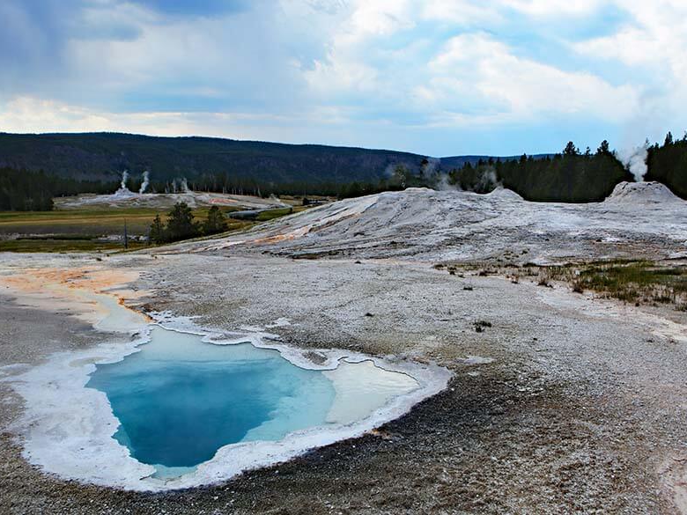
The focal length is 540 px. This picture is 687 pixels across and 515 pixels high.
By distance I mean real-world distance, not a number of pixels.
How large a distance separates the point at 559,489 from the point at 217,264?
24498mm

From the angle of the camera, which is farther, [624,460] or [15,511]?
[624,460]

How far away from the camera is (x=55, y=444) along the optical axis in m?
7.82

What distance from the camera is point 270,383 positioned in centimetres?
1105

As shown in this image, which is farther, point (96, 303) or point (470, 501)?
point (96, 303)

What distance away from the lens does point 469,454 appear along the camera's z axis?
749 centimetres

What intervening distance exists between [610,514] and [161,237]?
5527 centimetres

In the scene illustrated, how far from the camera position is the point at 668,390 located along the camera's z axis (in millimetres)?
9816

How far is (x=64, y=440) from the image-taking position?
26.2 ft

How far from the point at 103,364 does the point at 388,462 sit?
299 inches

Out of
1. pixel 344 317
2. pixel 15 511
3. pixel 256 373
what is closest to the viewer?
pixel 15 511

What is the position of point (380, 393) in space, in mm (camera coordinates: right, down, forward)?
(682, 2544, 10165)

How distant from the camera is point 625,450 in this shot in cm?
764

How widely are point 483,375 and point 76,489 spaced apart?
23.8ft

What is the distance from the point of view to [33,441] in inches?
309

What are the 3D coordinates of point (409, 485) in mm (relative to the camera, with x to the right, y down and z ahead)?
(805, 2807, 6679)

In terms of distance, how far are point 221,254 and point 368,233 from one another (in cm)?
1020

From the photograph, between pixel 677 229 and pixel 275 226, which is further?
pixel 275 226

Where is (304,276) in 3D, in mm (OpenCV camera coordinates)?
(-1716, 845, 23538)

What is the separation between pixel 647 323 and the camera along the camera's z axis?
14827mm

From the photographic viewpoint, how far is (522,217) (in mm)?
38421

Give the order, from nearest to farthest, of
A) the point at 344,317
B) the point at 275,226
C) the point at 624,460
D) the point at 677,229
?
the point at 624,460, the point at 344,317, the point at 677,229, the point at 275,226

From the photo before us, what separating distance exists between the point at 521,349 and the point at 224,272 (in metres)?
16.6
